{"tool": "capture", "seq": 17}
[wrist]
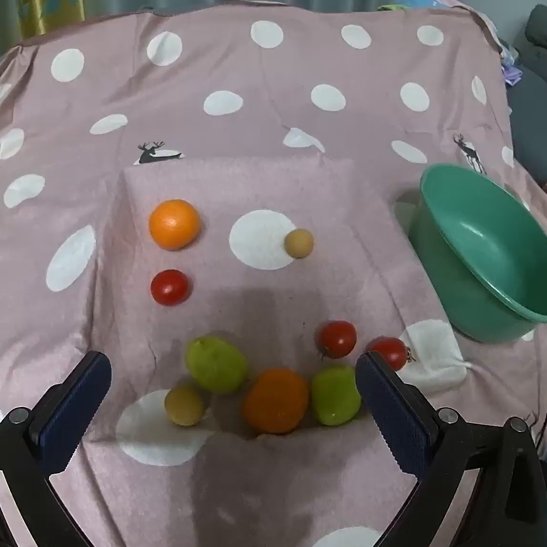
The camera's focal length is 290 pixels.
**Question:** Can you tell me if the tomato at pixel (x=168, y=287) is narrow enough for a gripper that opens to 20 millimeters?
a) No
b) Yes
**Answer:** a

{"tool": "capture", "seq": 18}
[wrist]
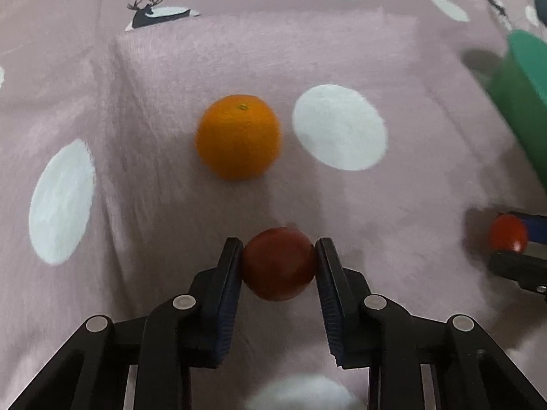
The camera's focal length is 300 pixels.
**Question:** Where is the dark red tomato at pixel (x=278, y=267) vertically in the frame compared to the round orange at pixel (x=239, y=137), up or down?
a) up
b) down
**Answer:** b

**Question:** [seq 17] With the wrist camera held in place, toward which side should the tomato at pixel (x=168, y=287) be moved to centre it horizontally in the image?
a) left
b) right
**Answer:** b

